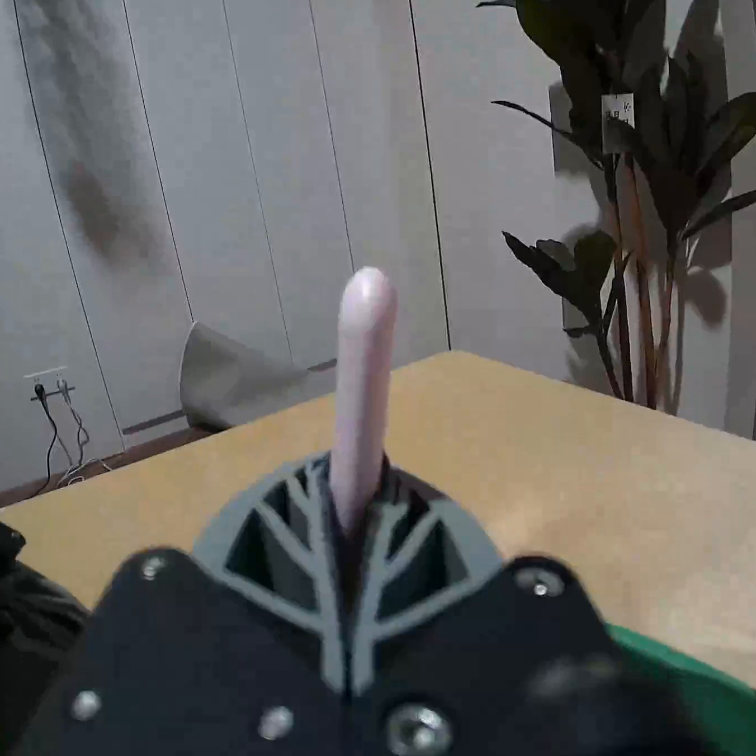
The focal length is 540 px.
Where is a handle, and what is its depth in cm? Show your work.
Position in the image: (362, 378)
Opposite edges: (348, 534), (372, 267)
Span in pixels = √((372 - 348)² + (534 - 267)²) = 268 px
True span ≈ 4.9 cm
Depth = focal length · true span / span in pixels = 540 · 4.9 / 268 = 9.9 cm
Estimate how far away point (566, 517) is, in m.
0.293
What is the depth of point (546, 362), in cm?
196.7
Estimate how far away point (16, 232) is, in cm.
190.4
